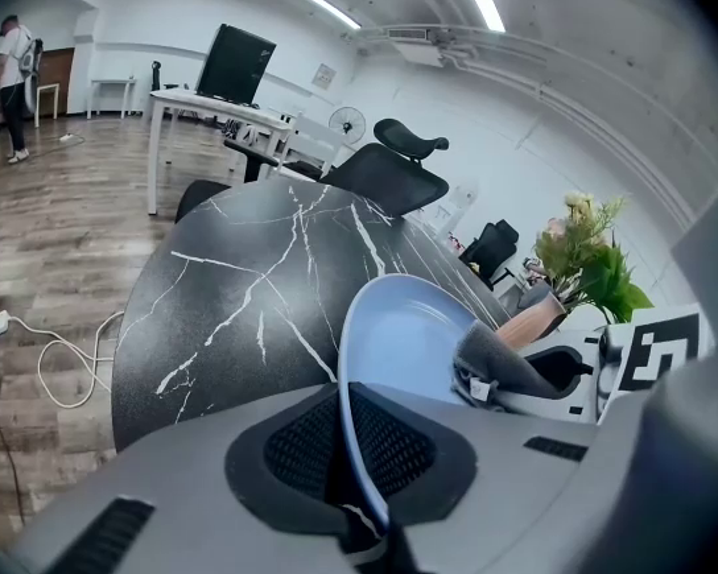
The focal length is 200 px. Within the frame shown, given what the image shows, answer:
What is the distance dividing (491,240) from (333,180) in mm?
2195

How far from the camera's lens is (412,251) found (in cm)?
39.9

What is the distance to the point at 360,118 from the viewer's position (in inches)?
132.16

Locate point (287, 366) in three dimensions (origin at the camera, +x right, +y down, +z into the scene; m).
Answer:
(-0.043, 0.048, 0.110)

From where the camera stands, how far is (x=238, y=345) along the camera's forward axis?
0.331 feet

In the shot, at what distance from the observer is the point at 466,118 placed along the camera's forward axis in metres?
2.292

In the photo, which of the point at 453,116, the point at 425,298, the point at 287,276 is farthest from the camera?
the point at 453,116

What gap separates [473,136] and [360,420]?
3581 mm

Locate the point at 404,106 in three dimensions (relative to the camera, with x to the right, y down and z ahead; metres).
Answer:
(0.906, -3.299, 2.866)

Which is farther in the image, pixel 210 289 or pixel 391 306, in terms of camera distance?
pixel 391 306

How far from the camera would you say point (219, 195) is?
0.183 metres

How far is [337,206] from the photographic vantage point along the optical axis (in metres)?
0.352

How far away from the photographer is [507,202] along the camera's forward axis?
2179 millimetres

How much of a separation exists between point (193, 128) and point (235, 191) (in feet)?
15.035

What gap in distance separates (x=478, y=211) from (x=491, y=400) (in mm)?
2941

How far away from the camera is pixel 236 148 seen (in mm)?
595

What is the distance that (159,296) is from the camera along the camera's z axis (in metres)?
0.086

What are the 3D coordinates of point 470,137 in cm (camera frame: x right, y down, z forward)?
(167.7, -216.2, 232.8)

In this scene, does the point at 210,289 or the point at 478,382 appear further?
the point at 478,382

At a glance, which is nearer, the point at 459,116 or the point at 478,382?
the point at 478,382

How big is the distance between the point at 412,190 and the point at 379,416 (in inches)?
29.78

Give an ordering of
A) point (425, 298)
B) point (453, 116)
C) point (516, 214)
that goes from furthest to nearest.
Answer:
point (453, 116)
point (516, 214)
point (425, 298)

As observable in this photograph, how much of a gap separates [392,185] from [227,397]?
809mm
